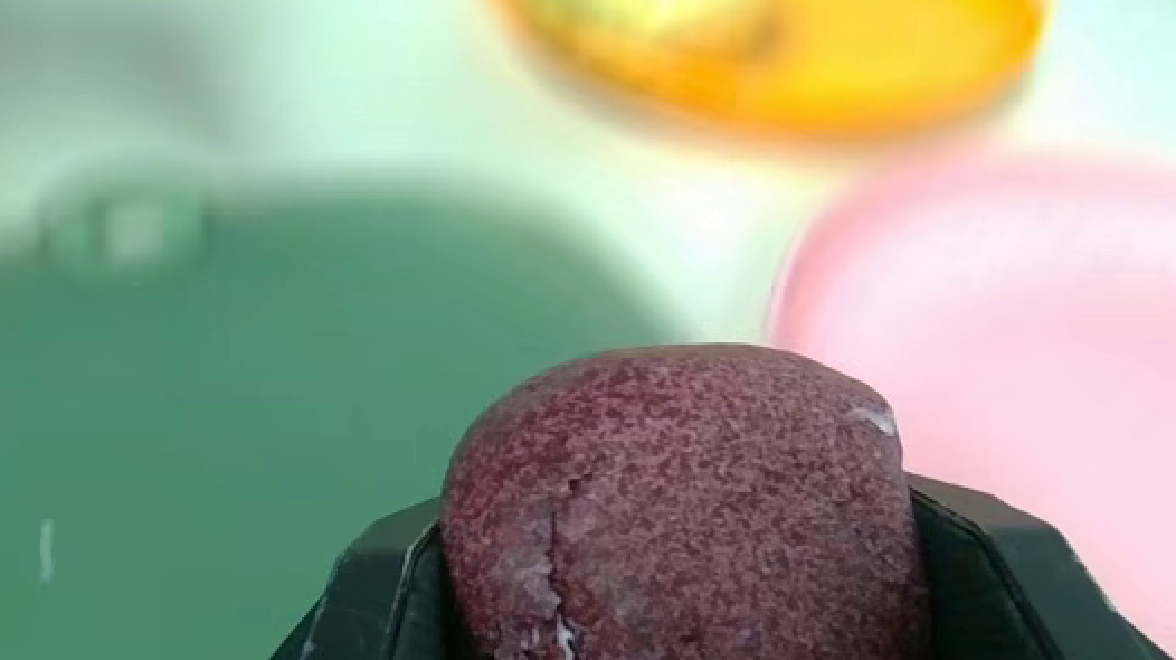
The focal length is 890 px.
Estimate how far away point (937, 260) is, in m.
0.23
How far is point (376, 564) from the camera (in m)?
0.07
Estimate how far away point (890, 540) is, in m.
0.08
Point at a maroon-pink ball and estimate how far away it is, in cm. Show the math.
Position in the image: (678, 526)
Endpoints: (467, 633), (926, 591)
Span in pixels = √((926 - 467)² + (633 - 591)²) = 461 px
Physical span ≈ 4.1 cm
Depth = focal length × physical span / span in pixels = 890 × 4.1 / 461 = 7.9 cm
